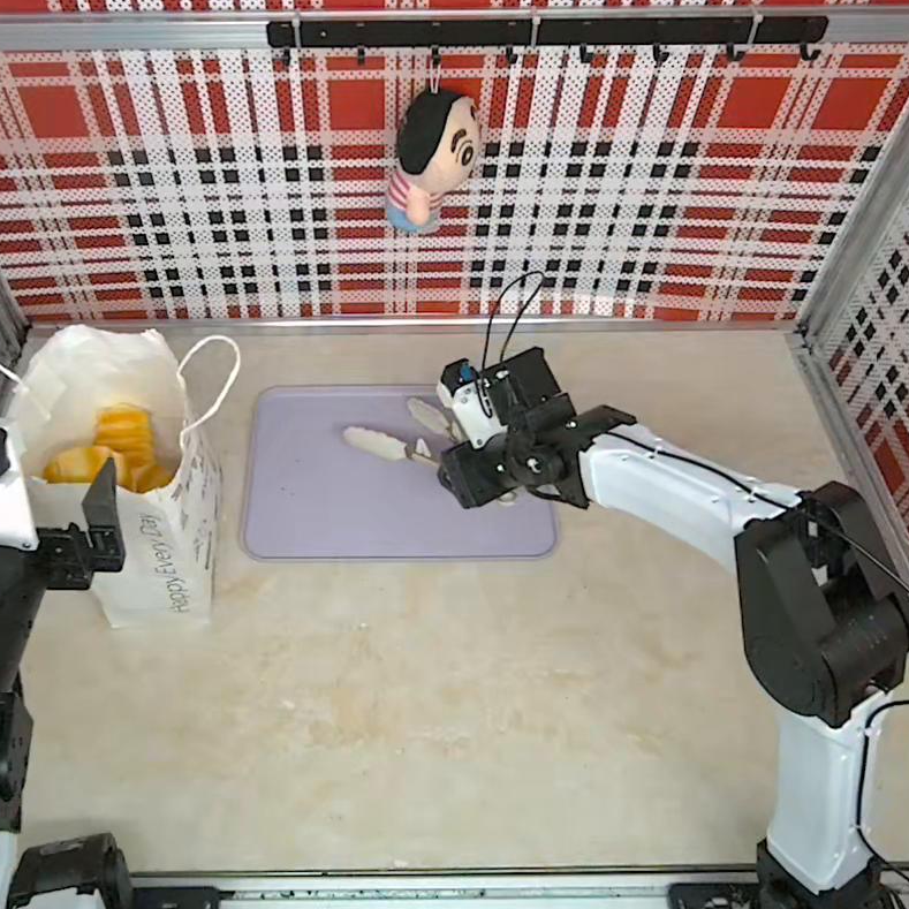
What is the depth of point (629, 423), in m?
0.710
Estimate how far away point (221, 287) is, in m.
1.255
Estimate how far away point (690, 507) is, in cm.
60.2
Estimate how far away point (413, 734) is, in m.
0.868
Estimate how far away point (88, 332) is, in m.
0.875
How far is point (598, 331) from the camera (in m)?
1.294
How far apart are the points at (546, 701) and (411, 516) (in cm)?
26.2
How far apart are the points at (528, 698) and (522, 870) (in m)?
0.162
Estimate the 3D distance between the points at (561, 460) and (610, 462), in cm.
5.4
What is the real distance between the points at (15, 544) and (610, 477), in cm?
45.0
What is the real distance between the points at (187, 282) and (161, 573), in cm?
52.6
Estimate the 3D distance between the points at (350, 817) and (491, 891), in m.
0.145
